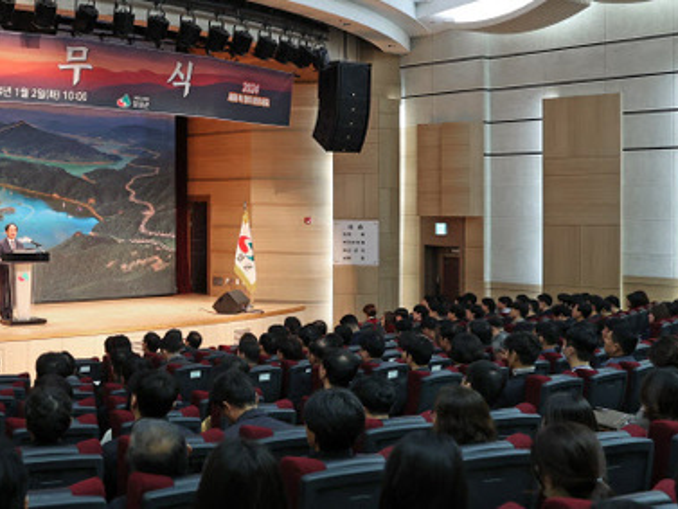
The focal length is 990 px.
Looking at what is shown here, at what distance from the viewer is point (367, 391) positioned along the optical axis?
3.87 metres

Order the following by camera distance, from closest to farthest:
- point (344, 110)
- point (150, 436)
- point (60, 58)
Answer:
1. point (150, 436)
2. point (60, 58)
3. point (344, 110)

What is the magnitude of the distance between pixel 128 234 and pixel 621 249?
6.96 meters

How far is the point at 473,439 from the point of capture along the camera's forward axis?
3.08 meters

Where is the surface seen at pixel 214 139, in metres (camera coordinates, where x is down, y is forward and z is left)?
(-1.78, 15.18, 1.91)

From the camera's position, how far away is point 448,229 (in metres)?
14.7

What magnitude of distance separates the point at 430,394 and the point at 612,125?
8.75 meters

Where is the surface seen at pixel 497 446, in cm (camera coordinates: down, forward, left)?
(55, 289, -45)

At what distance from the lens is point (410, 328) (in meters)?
8.49

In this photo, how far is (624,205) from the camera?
13143 mm

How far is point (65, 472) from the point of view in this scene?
2922 mm

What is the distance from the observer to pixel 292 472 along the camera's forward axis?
2593 millimetres

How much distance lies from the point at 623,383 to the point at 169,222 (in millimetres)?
11062

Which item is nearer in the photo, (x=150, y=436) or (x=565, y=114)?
(x=150, y=436)

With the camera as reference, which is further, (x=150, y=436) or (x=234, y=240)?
(x=234, y=240)

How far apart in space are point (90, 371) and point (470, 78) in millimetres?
8677

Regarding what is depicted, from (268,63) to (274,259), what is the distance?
2.92m

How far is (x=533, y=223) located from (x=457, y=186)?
3.81ft

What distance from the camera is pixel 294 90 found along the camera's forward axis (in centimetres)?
1455

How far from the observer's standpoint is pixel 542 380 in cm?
463

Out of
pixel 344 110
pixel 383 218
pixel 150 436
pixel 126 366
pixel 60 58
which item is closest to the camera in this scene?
pixel 150 436

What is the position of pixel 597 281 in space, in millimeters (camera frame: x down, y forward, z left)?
(349, 13252, -3330)

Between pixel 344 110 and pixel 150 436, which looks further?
pixel 344 110
